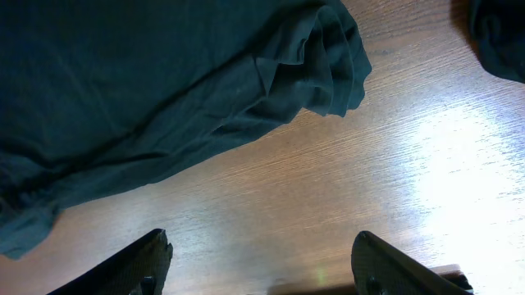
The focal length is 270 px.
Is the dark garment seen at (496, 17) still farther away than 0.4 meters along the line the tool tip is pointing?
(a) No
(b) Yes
a
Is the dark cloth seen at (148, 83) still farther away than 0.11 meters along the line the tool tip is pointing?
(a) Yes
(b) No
a
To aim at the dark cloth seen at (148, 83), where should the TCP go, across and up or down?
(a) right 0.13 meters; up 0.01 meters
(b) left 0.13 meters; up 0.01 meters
b
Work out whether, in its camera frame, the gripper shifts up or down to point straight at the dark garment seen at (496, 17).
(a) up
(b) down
a
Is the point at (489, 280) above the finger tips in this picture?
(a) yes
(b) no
b
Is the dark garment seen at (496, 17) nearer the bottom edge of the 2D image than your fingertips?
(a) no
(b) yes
a
